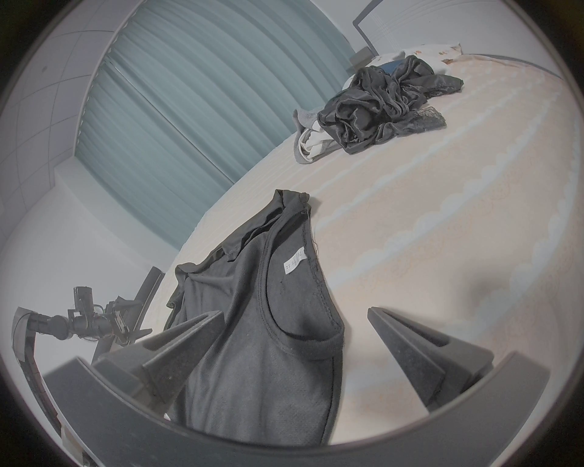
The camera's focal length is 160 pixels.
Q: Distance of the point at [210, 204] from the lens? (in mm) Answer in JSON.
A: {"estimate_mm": 1776}
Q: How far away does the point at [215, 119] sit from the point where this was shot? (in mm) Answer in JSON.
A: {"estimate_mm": 1181}
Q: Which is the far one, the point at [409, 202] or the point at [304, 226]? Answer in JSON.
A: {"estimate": "point at [304, 226]"}
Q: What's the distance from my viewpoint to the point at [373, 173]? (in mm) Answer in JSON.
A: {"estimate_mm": 180}
